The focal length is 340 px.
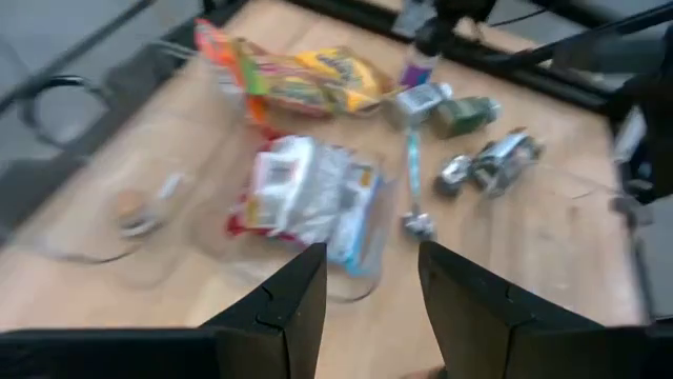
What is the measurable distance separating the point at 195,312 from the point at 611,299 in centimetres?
50.4

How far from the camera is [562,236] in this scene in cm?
47.5

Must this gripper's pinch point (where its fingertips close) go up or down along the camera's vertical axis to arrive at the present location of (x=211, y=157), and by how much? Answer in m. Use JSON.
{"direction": "up", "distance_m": 0.065}

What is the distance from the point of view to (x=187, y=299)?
1.131 ft

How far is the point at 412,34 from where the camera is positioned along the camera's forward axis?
64.3cm

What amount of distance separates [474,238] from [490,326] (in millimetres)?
412

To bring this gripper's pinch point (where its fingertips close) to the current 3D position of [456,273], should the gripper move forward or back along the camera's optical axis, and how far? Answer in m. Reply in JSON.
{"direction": "back", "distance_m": 0.030}

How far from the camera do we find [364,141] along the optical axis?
0.504m

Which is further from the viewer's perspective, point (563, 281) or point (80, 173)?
point (563, 281)

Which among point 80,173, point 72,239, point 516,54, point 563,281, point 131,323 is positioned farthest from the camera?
point 516,54

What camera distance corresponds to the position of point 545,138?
1.906 ft

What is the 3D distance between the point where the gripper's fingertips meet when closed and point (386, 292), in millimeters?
295

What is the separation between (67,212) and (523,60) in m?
0.724

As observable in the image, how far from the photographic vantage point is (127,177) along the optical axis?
1.328 feet

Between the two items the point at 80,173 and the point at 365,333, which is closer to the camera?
the point at 365,333

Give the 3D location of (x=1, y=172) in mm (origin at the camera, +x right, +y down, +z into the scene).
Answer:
(-355, -22, 354)

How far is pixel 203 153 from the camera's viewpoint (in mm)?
443

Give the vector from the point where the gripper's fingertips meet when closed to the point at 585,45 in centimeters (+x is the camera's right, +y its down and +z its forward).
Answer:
(12.9, -10.2, 8.1)

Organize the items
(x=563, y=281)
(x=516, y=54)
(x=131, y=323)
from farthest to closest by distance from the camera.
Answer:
(x=516, y=54) > (x=563, y=281) > (x=131, y=323)

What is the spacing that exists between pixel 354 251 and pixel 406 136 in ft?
0.751

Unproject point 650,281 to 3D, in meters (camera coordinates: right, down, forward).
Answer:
(0.424, 0.121, 0.460)

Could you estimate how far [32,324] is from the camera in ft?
1.017

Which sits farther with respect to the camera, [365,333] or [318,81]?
[318,81]

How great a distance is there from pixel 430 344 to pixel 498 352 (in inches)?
13.28

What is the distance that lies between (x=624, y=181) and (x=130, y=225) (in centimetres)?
71.5

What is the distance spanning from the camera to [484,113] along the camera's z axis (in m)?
0.524

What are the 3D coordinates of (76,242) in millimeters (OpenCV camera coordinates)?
(-277, 52, 354)
